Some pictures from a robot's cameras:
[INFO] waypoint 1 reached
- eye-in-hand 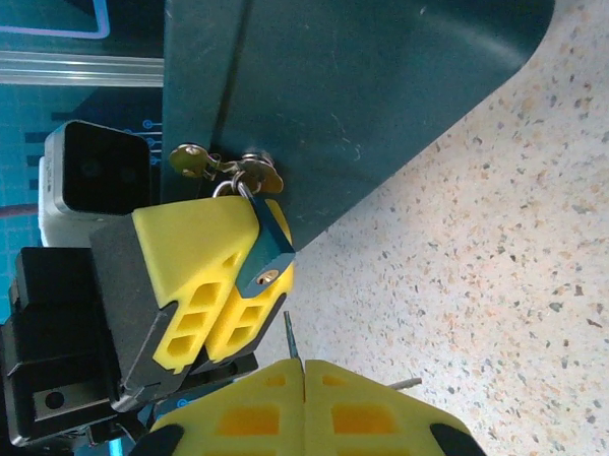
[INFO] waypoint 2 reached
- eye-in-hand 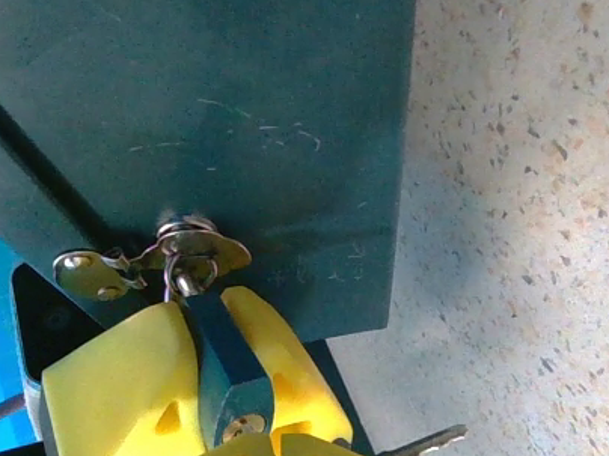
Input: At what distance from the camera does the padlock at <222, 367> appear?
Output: 9.3 cm.
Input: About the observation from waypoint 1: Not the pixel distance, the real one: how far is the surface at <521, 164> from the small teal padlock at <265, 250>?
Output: 9.2 cm.
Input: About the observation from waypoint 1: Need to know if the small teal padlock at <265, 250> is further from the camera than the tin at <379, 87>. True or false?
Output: True.
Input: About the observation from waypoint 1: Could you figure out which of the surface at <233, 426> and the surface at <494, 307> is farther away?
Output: The surface at <494, 307>.
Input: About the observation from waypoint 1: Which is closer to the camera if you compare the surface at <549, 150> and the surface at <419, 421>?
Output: The surface at <419, 421>.
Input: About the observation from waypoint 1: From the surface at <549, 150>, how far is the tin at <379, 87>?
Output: 6.9 cm.
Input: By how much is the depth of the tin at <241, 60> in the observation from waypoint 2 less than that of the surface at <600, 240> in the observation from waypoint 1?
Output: 3.6 cm.
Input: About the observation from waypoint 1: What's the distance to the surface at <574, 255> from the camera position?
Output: 12.3 cm.
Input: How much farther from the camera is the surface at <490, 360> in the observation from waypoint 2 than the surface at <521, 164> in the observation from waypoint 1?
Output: 6.5 cm.
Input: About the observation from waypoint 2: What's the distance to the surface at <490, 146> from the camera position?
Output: 14.6 cm.
